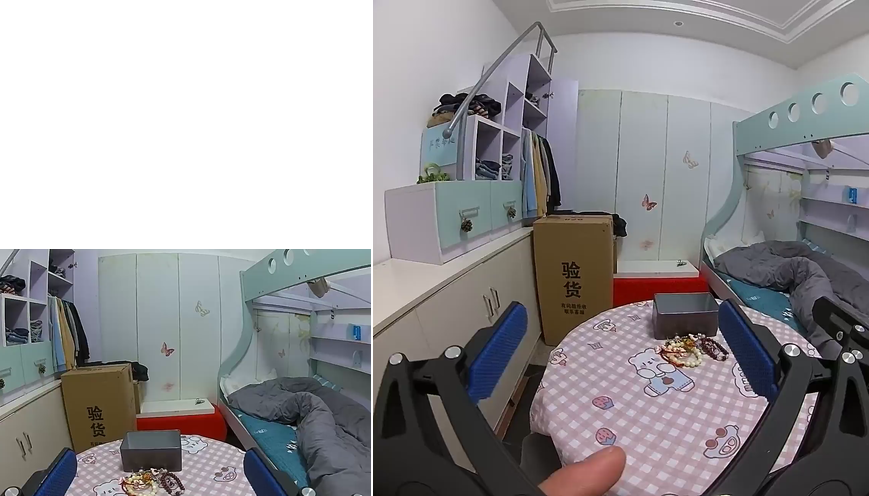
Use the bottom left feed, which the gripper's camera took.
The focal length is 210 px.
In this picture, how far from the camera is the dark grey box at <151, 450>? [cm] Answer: 45.7 centimetres
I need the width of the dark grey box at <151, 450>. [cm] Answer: 14.2 centimetres
